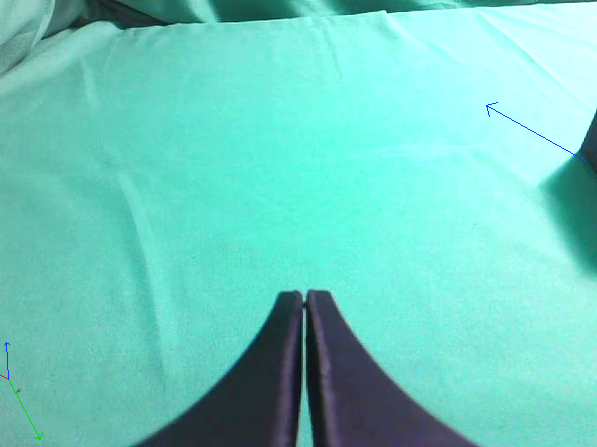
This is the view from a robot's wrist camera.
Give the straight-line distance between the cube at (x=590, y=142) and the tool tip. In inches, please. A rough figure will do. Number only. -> 14
